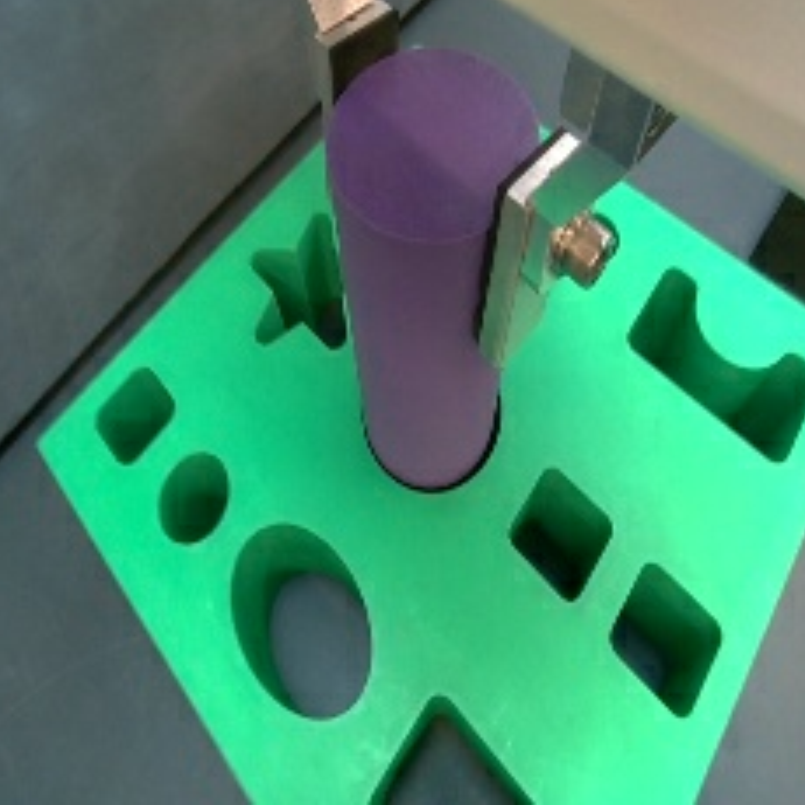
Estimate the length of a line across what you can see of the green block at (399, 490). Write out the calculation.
Physical size ~ 27.2 cm
Opposite edges: (42, 449), (800, 536)
Size in pixels = sqrt((800 - 42)**2 + (536 - 449)**2) = 763 px
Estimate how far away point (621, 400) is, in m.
0.201
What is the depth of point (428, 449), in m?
0.170
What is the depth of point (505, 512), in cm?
18.8
